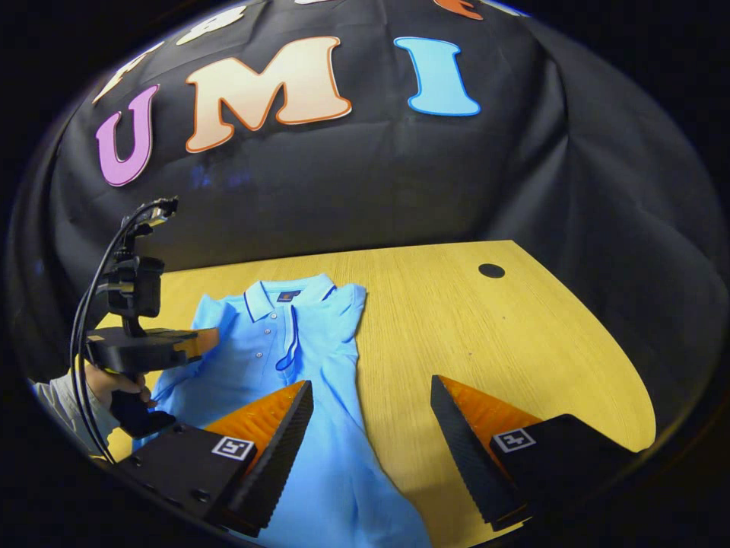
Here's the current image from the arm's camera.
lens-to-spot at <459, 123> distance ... 16in
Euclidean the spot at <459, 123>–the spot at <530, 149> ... 9in
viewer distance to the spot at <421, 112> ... 15in
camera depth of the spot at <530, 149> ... 18in
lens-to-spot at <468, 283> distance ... 16in
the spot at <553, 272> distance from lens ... 26in
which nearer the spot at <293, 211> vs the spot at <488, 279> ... the spot at <488, 279>
